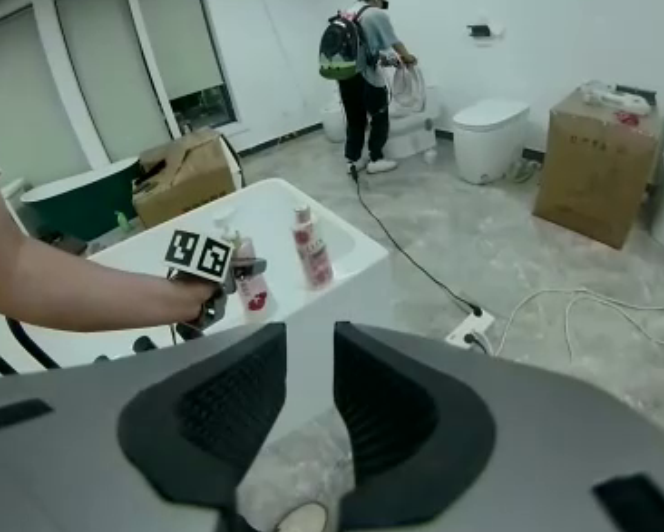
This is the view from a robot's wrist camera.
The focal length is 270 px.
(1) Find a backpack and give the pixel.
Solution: (341, 48)
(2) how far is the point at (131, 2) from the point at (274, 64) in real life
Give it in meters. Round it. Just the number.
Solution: 1.8
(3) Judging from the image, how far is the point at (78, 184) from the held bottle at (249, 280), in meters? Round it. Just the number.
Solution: 2.5
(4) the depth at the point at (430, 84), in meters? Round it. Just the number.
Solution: 2.3
